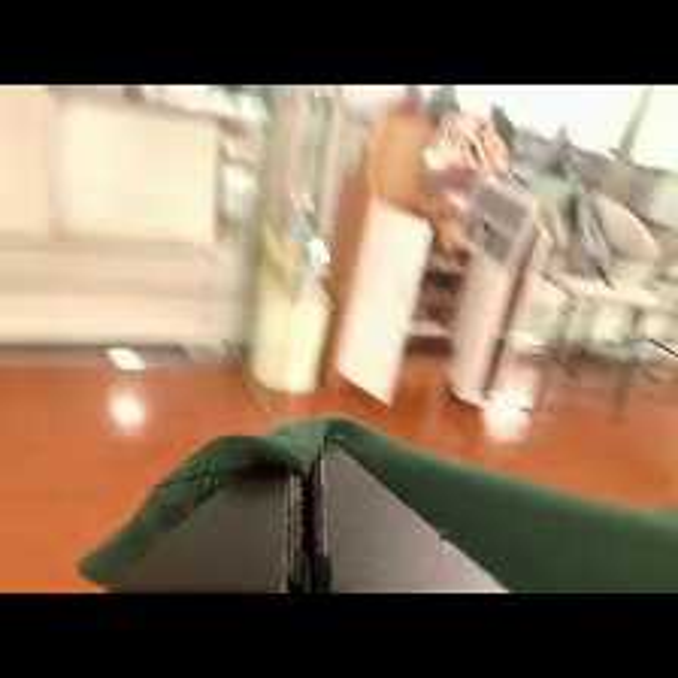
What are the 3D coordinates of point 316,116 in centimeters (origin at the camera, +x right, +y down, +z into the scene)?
(0.3, -61.9, 191.8)

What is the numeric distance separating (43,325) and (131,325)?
24.2 cm

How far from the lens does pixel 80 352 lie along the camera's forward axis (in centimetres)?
210.5

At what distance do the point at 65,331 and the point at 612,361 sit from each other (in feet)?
6.326

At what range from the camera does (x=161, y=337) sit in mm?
2178

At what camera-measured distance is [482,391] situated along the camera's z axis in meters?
2.255

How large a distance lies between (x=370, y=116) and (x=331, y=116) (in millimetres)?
111

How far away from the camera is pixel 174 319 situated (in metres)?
2.172

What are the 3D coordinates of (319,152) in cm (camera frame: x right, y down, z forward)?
(1.1, -53.6, 196.5)

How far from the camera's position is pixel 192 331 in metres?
2.205

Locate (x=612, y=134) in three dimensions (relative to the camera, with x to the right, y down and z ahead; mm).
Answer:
(961, -699, 2346)

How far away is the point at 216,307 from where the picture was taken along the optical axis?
2.201 m

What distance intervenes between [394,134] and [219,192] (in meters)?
0.513

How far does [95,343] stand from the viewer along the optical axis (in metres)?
2.111

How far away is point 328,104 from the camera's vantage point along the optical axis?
1911 mm

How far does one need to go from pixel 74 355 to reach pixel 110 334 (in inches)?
4.68

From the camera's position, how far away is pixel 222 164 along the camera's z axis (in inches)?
79.65
